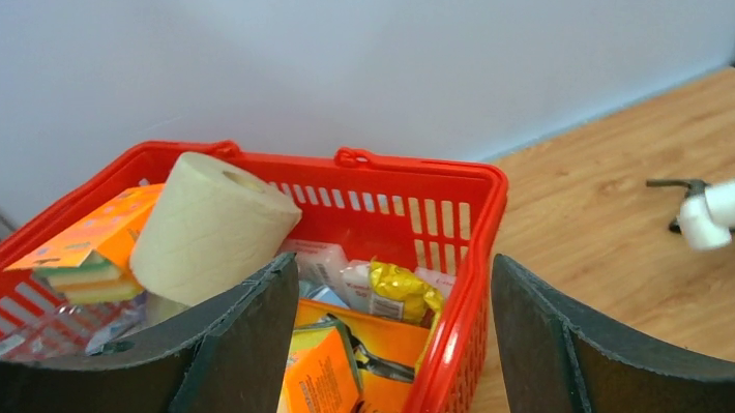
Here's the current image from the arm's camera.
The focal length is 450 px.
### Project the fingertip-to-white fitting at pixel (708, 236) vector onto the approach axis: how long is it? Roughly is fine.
Approximately 136 millimetres.

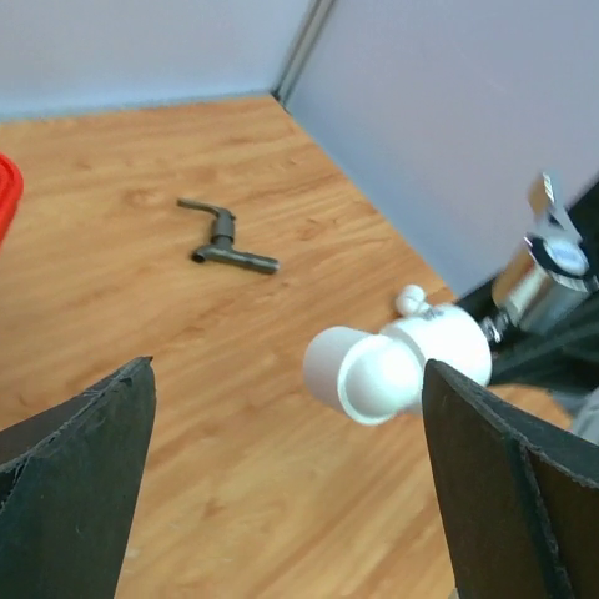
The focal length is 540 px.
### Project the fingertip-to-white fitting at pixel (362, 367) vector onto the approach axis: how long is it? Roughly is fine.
Approximately 24 millimetres.

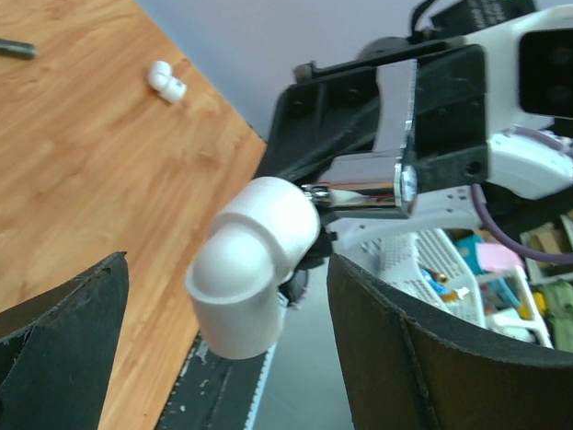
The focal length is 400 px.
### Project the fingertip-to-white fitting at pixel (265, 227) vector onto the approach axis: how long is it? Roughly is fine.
Approximately 5 millimetres.

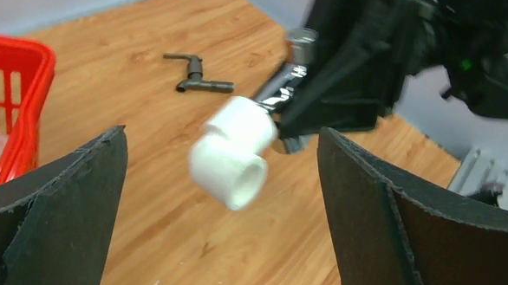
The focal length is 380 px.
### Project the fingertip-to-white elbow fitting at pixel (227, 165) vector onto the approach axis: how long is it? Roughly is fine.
Approximately 15 millimetres.

